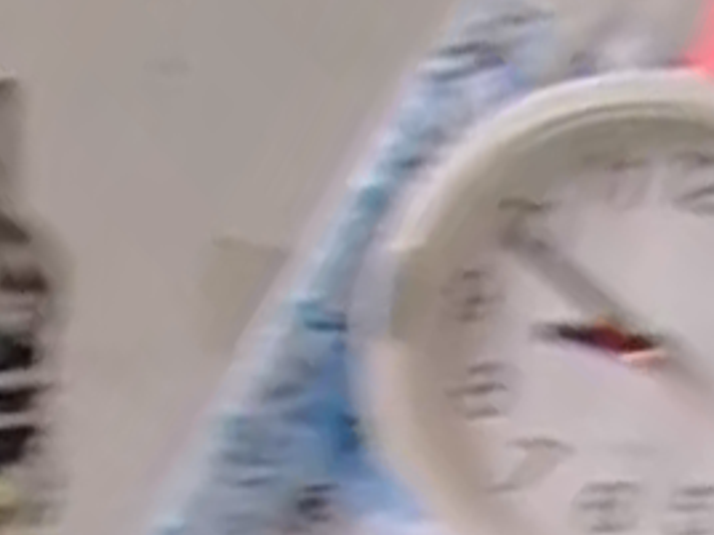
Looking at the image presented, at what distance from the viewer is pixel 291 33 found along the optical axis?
0.67 m

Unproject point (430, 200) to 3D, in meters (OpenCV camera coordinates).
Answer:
(0.021, -0.019, 0.522)

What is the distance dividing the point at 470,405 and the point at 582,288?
0.05 meters

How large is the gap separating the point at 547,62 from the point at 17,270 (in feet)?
0.57

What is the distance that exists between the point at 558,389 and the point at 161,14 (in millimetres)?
200

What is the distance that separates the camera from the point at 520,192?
520mm

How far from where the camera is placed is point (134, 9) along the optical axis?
24.18 inches

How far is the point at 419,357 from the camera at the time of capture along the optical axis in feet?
1.74

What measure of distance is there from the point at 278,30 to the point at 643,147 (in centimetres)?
19.4

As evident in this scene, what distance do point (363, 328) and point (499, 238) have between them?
0.155ft

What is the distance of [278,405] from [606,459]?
0.10 m

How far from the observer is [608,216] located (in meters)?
0.52

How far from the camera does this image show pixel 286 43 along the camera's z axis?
67.6 centimetres

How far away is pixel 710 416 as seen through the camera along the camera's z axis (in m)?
0.52

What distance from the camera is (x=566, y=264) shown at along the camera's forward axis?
0.52 m

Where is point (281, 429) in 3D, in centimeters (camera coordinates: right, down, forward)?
(-2.3, 5.0, 55.8)

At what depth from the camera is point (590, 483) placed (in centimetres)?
53.2

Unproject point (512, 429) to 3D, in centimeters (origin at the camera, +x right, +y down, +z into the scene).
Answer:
(4.5, 4.8, 53.4)
